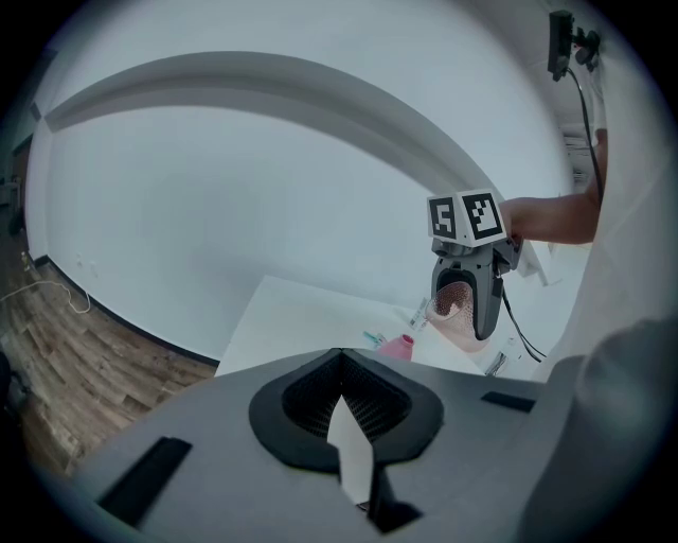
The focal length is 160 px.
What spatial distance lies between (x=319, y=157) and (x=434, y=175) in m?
0.51

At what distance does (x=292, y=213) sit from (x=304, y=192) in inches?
3.49

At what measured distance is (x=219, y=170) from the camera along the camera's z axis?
448mm

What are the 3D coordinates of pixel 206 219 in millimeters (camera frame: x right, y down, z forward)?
(-522, -206, 496)

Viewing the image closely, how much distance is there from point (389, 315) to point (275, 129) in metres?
0.83

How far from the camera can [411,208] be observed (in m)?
0.63

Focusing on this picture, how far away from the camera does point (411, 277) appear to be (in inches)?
29.42

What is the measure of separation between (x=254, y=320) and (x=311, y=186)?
0.48m

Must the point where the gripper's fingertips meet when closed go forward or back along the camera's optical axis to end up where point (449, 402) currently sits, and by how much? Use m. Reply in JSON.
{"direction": "back", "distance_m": 0.069}

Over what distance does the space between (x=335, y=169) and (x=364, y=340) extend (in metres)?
0.59

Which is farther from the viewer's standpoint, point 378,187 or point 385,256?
point 385,256

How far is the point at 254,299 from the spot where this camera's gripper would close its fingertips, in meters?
0.39

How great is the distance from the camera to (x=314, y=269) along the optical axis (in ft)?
2.11

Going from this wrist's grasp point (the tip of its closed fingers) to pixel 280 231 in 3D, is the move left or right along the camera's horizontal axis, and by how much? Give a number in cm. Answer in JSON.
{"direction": "left", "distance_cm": 23.5}

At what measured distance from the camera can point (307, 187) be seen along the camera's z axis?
1.754 feet

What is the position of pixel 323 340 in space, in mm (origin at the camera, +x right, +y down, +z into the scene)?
(-41, 169, 370)

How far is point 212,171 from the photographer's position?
44.2cm

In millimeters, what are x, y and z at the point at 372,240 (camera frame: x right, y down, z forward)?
(132, -131, 647)

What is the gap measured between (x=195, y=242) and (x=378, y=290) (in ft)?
2.71

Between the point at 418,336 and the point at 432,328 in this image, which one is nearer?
the point at 418,336

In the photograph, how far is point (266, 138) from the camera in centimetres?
44.5

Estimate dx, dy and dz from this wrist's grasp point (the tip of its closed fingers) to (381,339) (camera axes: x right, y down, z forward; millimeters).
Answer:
(114, 147, 331)

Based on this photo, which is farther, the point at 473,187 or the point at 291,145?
the point at 473,187

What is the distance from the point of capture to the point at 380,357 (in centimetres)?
9.5

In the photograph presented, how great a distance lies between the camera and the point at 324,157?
50.8 cm
